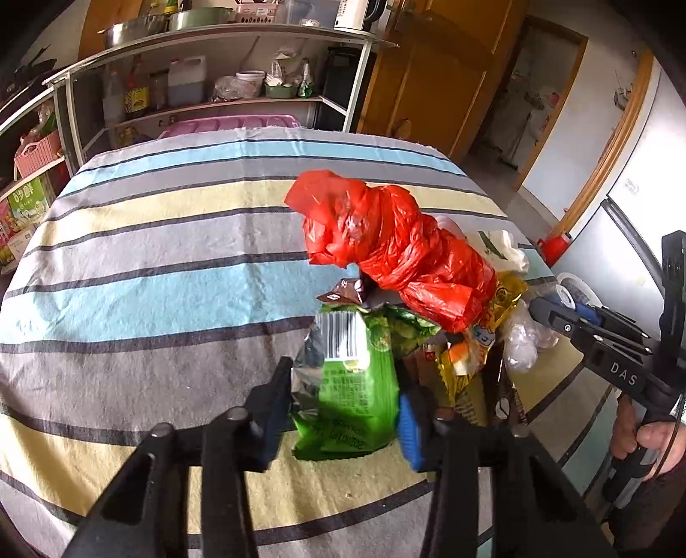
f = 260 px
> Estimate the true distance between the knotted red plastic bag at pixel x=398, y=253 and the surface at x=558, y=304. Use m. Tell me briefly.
My estimate is 0.139 meters.
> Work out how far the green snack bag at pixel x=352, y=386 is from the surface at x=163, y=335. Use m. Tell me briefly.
My estimate is 0.104 meters.
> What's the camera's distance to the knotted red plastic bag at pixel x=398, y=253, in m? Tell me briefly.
Maybe 0.119 meters.
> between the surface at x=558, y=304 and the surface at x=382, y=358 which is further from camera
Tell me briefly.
Looks like the surface at x=558, y=304.
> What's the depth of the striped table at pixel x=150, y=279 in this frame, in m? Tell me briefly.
The depth is 0.137 meters.
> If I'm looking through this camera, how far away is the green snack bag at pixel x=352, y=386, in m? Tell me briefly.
The depth is 0.092 meters.
